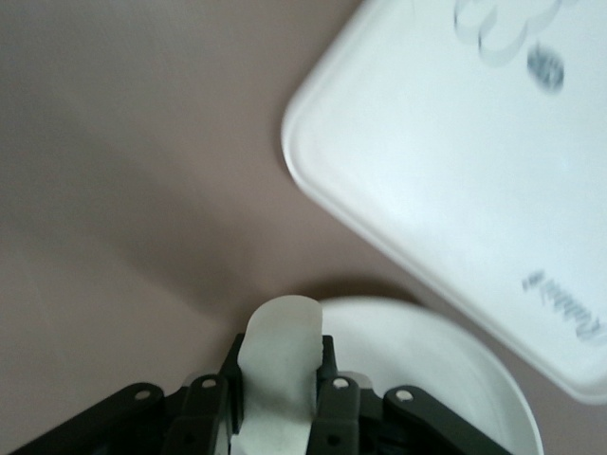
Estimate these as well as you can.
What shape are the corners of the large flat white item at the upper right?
rounded
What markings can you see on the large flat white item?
It has grey lettering, a small dark oval mark and a curvy outline.
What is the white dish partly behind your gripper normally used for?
holding or serving food
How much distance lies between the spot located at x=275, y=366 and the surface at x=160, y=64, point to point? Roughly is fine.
6 in
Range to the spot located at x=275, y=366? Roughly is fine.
5 in
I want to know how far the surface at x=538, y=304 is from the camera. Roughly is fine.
10 in
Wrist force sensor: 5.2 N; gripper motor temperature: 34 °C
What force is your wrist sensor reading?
My wrist force sensor is reading 5.2 N.
